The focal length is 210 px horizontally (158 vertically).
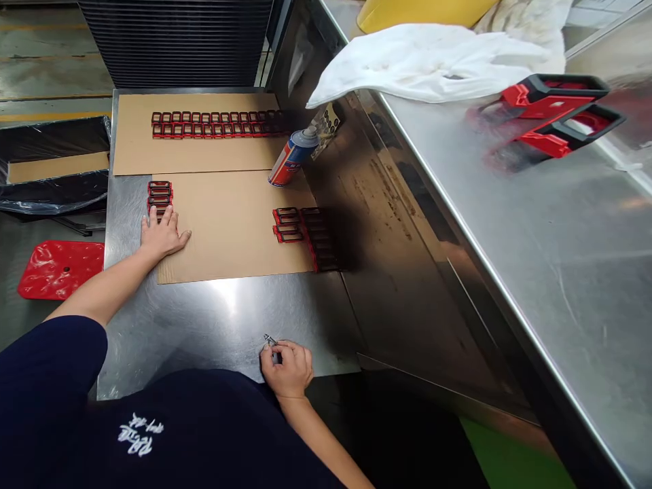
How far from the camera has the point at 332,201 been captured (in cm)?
59.8

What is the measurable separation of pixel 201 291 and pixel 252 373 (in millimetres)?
246

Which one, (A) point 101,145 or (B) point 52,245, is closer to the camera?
(B) point 52,245

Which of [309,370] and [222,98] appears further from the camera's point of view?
[222,98]

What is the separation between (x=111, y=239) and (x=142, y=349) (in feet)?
1.143

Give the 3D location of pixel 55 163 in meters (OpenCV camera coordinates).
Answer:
(-1.137, -0.506, 0.539)

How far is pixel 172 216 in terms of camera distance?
425 millimetres

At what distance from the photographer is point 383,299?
507 millimetres

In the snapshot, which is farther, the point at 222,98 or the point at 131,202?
the point at 222,98

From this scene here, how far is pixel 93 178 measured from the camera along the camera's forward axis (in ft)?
1.551

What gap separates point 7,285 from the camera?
57.9 cm

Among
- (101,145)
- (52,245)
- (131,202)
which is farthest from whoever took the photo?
(101,145)

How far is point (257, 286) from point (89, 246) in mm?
766

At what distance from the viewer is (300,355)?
465 mm

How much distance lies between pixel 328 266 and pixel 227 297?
0.880ft

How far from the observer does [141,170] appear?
1.449 feet

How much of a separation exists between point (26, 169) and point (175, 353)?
3.821 feet

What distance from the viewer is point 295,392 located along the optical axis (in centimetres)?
43.5

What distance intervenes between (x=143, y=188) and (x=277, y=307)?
21.33 inches

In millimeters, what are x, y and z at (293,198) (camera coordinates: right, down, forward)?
(-82, -169, 635)

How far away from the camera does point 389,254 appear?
0.495 meters

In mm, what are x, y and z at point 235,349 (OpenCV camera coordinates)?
(-178, 306, 444)

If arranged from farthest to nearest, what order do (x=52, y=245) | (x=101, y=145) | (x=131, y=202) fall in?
(x=101, y=145) > (x=52, y=245) > (x=131, y=202)
